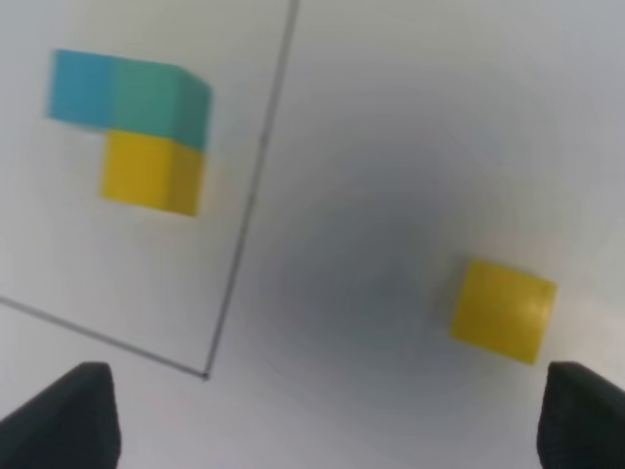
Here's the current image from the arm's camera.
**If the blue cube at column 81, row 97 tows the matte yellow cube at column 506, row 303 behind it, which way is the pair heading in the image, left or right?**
left

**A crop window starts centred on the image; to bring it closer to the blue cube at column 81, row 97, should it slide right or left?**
left

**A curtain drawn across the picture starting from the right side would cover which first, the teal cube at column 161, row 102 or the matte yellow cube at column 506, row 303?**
the matte yellow cube

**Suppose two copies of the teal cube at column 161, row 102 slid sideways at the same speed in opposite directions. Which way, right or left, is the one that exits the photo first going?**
left

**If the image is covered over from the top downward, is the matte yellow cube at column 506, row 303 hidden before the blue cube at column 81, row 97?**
no

